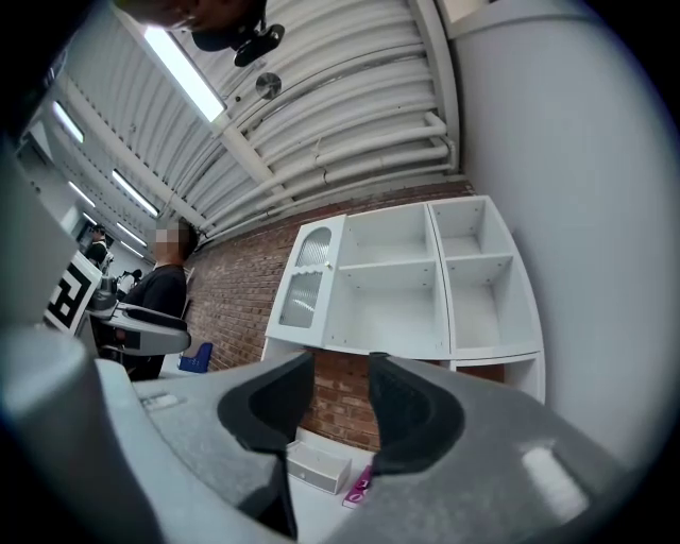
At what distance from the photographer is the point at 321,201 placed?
62.27 inches

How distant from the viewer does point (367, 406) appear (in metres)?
0.63

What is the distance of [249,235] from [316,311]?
195.7 cm

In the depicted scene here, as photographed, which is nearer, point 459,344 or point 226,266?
point 459,344

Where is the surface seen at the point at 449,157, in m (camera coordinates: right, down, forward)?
(0.813, -0.861, 0.920)

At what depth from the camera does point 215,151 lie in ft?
4.42

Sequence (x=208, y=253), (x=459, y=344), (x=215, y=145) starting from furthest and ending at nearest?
(x=208, y=253) > (x=215, y=145) > (x=459, y=344)

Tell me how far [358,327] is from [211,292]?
78.23 inches

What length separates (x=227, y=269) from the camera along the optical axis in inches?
71.21

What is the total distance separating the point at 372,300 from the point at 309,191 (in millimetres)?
1240

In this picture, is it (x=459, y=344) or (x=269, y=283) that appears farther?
(x=269, y=283)

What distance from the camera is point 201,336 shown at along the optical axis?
4.591 feet

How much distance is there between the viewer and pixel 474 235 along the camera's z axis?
72.8cm

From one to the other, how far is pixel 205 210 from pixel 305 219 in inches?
87.78

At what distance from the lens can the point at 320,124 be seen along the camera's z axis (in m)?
1.17

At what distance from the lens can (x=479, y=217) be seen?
2.063 feet

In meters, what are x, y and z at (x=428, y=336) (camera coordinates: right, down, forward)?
(0.379, 0.281, 0.623)

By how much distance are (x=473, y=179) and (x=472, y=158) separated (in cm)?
16.1

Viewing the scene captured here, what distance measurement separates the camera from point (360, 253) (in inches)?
38.74

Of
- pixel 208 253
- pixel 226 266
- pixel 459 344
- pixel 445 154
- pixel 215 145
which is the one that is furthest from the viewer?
pixel 208 253

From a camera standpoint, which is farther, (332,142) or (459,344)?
(332,142)

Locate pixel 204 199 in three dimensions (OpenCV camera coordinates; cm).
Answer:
(-225.8, -119.7, 202.2)

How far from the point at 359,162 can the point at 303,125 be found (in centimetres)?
70.0
